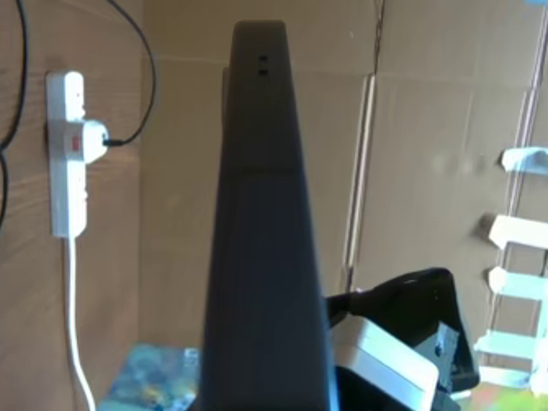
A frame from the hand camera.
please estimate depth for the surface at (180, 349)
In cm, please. about 115.9 centimeters
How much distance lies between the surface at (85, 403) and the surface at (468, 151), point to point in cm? about 81.9 centimeters
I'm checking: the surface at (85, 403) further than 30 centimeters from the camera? yep
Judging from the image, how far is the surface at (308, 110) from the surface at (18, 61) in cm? about 57.3 centimeters
